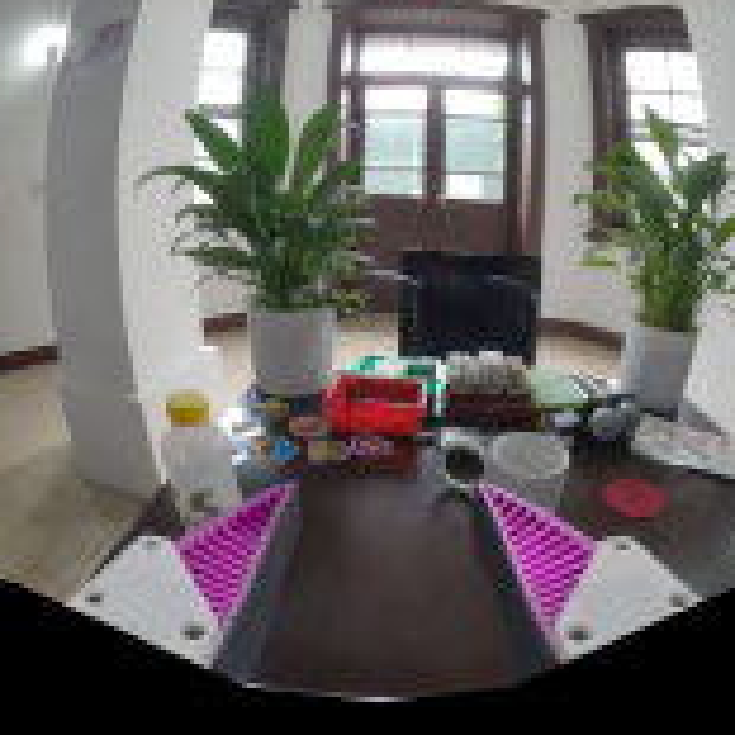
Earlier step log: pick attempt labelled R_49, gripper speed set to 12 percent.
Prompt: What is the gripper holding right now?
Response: Nothing, it is empty

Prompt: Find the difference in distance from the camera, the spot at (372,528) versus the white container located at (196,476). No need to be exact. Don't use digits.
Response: nine centimetres

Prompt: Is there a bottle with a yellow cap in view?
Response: Yes, on the left

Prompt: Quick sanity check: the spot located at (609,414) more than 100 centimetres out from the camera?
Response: no

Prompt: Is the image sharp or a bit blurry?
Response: A bit blurry

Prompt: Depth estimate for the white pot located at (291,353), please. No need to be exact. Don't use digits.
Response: seventy centimetres

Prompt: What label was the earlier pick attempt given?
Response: The earlier pick attempt was labelled R_49.

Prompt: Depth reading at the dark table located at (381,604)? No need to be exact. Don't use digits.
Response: thirty-three centimetres

